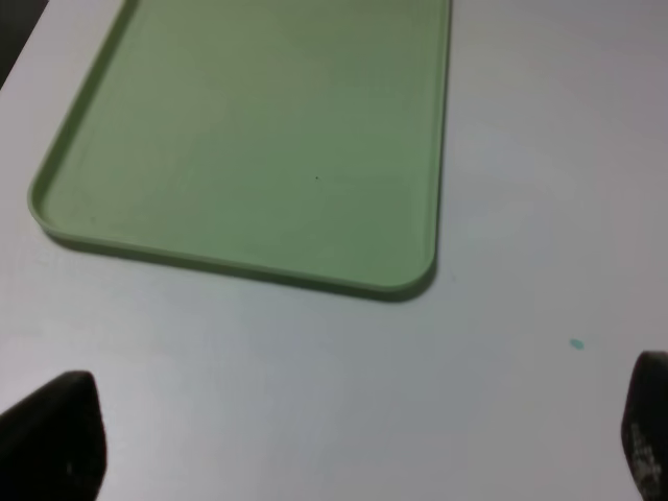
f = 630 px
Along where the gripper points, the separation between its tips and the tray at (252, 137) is 14 in.
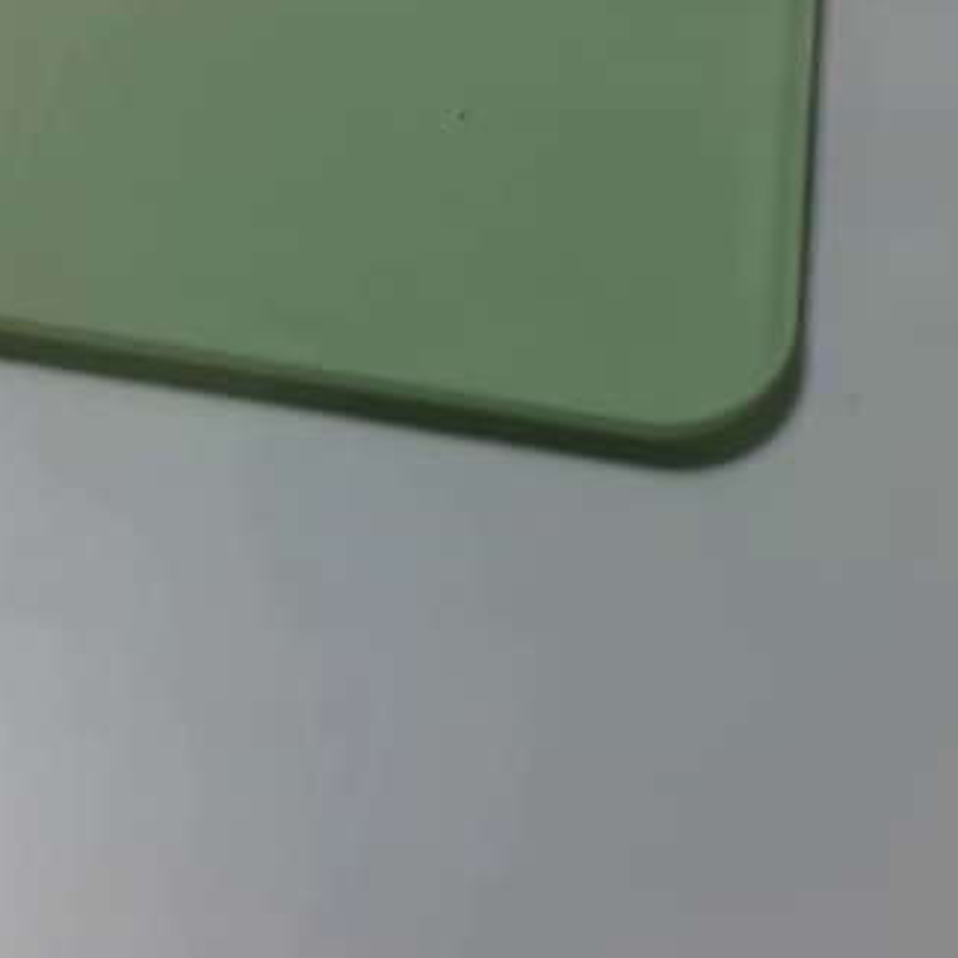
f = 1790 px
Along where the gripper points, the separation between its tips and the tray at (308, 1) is 14 in.
